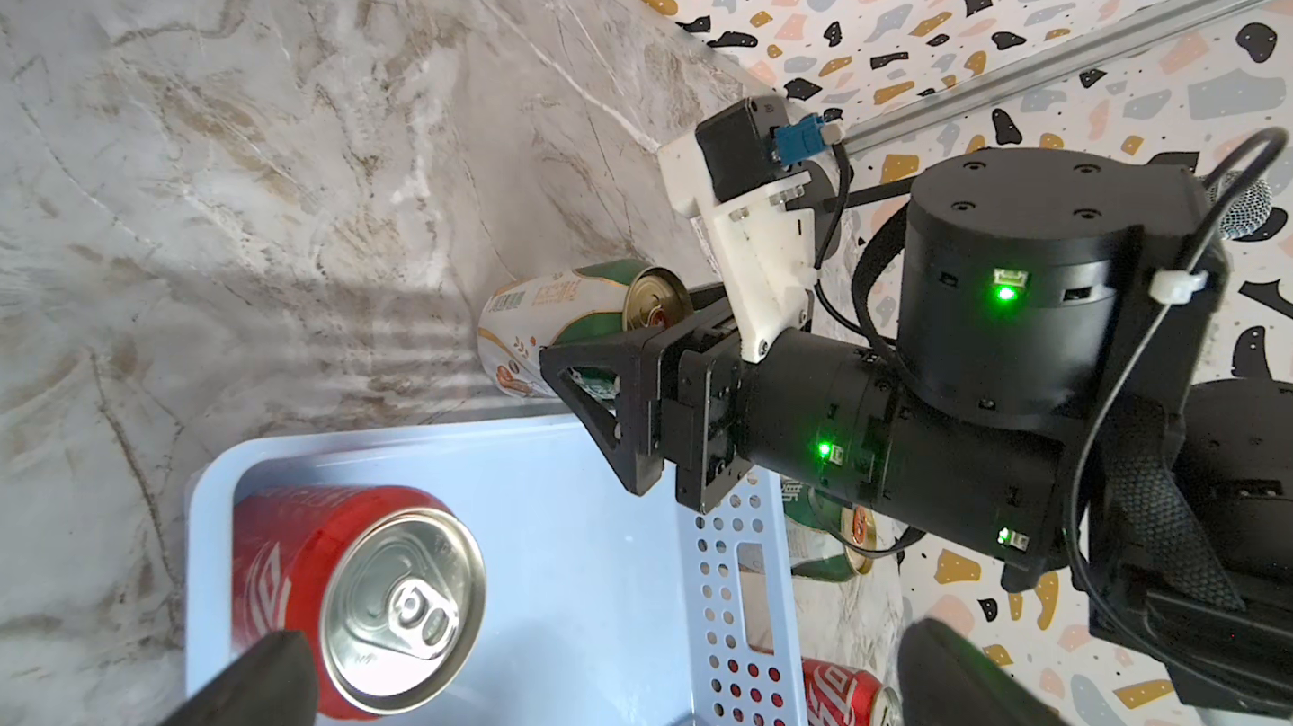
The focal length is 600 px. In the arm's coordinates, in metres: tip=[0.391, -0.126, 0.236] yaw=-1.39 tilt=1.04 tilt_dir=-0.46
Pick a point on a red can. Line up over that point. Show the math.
Red can: pixel (354, 562)
Spot straight below the gripper: (323, 593)
Gap right in the image ≈ 0.008 m
Gap up in the image ≈ 0.007 m
Image right, in the arm's axes = (cos(yaw), sin(yaw)) = (cos(-1.39), sin(-1.39)) = (0.180, -0.984)
Image up, in the arm's axes = (-sin(yaw), cos(yaw)) = (0.984, 0.180)
Move = gap right × image right + gap up × image up = 0.008 × (0.180, -0.984) + 0.007 × (0.984, 0.180) = (0.008, -0.007) m
New position = tip + move = (0.391, -0.126) + (0.008, -0.007) = (0.399, -0.133) m
Length of the move = √(0.008² + (-0.007)²) = 0.011 m
Lined up to begin with (within 0.02 m)? 0.011 < 0.02, so yes
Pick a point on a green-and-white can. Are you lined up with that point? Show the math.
Green-and-white can: pixel (600, 299)
Spot straight below the gripper: (323, 593)
Gap right in the image ≈ 0.109 m
Gap up in the image ≈ 0.105 m
Image right, in the arm's axes = (cos(yaw), sin(yaw)) = (cos(-1.39), sin(-1.39)) = (0.180, -0.984)
Image up, in the arm's axes = (-sin(yaw), cos(yaw)) = (0.984, 0.180)
Move = gap right × image right + gap up × image up = 0.109 × (0.180, -0.984) + 0.105 × (0.984, 0.180) = (0.123, -0.088) m
New position = tip + move = (0.391, -0.126) + (0.123, -0.088) = (0.514, -0.214) m
Length of the move = √(0.123² + (-0.088)²) = 0.151 m
Lined up (within 0.02 m)? 0.151 ≥ 0.02, so no
